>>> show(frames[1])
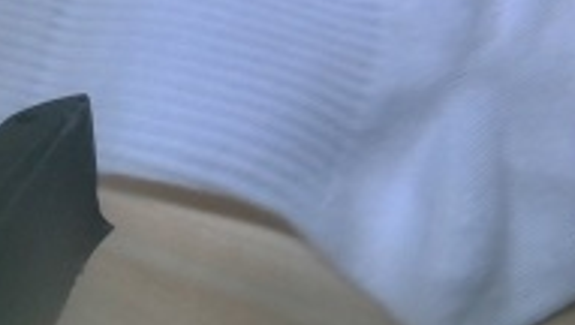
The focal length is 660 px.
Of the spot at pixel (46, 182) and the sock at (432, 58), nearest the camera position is the spot at pixel (46, 182).
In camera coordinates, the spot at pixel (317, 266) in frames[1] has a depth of 138 mm.
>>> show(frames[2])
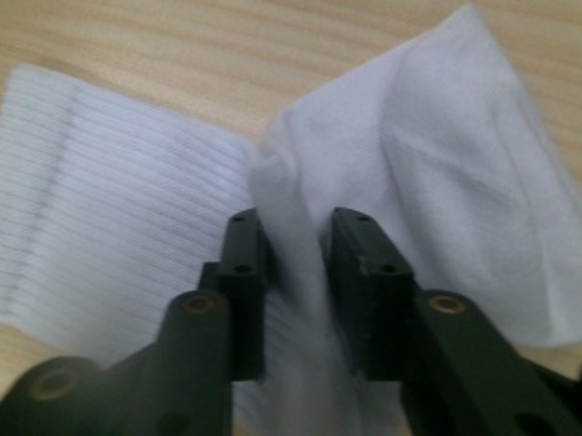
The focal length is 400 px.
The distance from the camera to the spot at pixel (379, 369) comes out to 77 mm.
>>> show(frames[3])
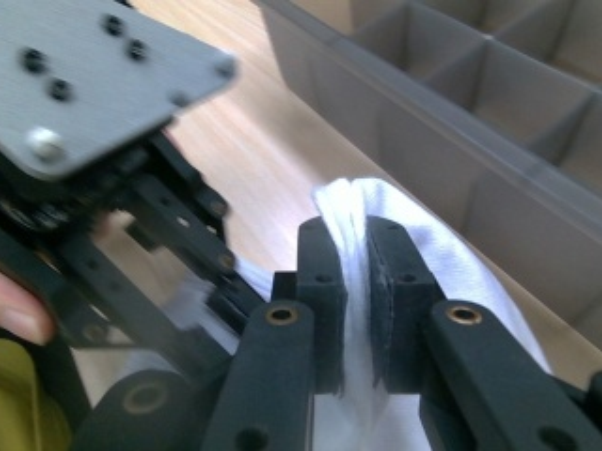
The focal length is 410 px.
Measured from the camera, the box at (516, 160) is 125 mm away.
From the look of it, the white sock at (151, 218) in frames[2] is 112 mm from the camera.
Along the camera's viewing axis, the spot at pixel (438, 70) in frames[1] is 139 mm out.
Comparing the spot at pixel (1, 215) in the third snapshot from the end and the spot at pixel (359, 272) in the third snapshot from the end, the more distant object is the spot at pixel (359, 272) in the third snapshot from the end.
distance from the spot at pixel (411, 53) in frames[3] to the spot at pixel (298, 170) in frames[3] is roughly 105 mm
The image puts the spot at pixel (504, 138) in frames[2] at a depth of 95 mm.
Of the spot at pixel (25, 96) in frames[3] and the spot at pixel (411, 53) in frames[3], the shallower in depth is the spot at pixel (25, 96) in frames[3].
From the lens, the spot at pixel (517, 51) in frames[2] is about 119 mm away.
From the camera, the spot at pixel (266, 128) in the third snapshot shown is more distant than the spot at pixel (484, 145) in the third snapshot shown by 140 mm.
